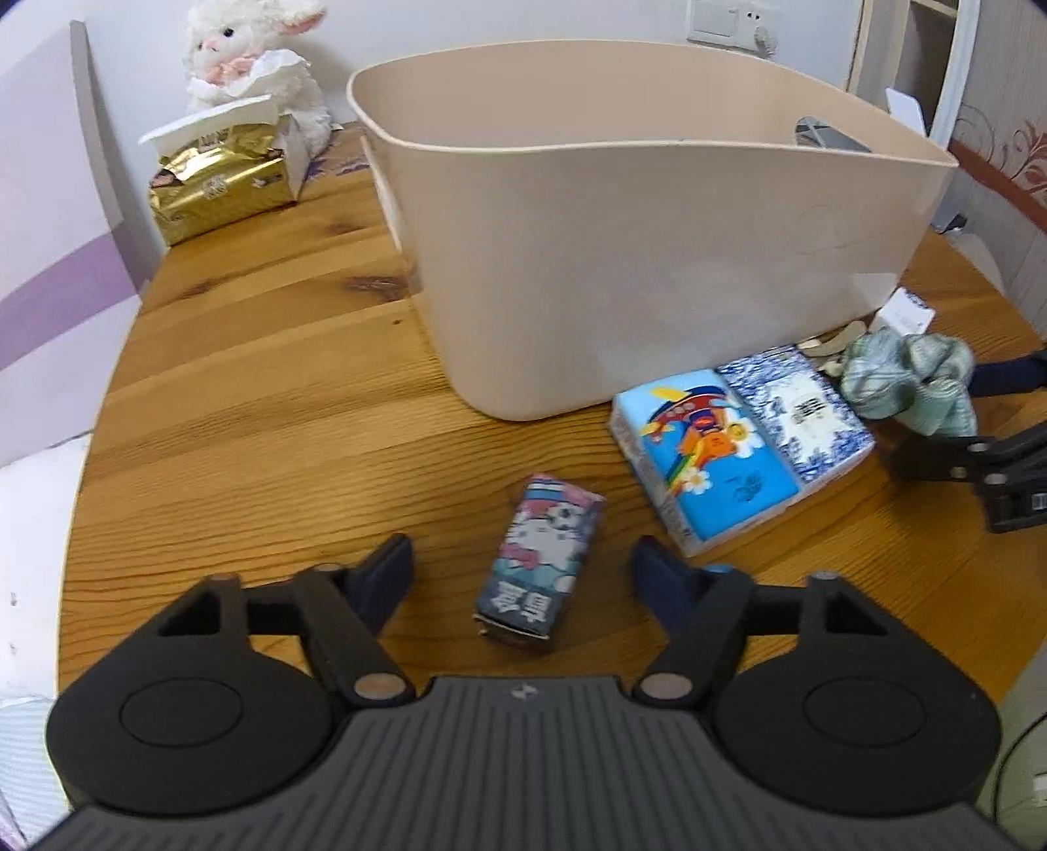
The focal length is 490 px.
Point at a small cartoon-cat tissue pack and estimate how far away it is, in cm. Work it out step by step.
Position in the image: (538, 556)
Endpoints: (502, 543), (578, 575)
Size in pixels = sqrt((578 - 502)**2 + (575 - 543)**2) = 82 px
Physical size ~ 2.4 cm
Distance from the camera = focal length * physical size / size in pixels = 490 * 2.4 / 82 = 14.3 cm
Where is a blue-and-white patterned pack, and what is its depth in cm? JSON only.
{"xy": [803, 404], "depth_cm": 17.5}
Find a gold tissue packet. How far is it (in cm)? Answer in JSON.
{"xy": [222, 184], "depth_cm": 30.7}
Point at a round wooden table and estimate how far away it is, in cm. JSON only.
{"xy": [263, 394], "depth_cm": 21.5}
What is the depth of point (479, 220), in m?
0.114
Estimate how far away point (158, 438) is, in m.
0.200
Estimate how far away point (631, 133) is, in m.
0.291
